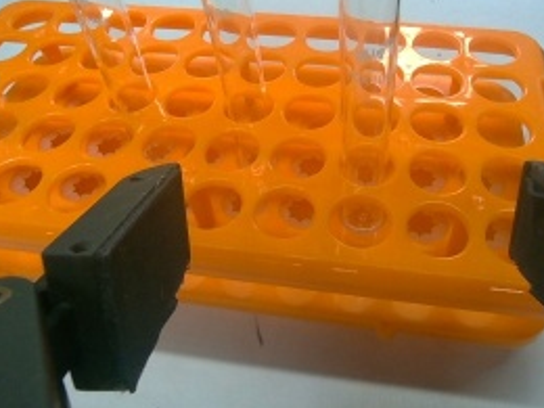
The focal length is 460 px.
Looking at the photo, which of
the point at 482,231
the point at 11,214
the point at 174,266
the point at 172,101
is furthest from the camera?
the point at 172,101

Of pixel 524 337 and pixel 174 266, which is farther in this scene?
pixel 524 337

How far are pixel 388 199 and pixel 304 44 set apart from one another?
3.27 inches

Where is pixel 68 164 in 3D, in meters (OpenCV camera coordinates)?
(-0.066, -0.013, 0.156)

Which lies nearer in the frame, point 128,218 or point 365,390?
point 128,218

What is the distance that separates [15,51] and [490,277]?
0.216 meters

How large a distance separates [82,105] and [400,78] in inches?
4.70

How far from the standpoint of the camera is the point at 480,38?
0.580 ft

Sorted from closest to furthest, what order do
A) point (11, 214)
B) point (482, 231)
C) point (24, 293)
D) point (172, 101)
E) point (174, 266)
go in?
point (24, 293), point (174, 266), point (482, 231), point (11, 214), point (172, 101)

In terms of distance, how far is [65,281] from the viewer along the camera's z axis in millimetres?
70

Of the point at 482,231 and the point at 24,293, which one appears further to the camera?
the point at 482,231

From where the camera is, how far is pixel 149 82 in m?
0.174

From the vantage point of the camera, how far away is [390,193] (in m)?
0.137

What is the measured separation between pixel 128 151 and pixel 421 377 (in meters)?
0.125

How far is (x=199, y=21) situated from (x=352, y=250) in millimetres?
130

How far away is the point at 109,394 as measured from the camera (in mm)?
160

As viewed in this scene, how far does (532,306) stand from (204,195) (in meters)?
0.100

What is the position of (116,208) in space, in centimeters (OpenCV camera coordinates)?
(-2.7, 0.1, 8.3)

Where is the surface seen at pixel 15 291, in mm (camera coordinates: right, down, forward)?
(-36, 12, 69)

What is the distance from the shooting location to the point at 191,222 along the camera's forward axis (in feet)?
0.468

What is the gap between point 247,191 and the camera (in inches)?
5.57

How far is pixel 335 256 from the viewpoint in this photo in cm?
12.5

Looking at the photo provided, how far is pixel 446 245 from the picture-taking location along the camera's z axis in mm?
130
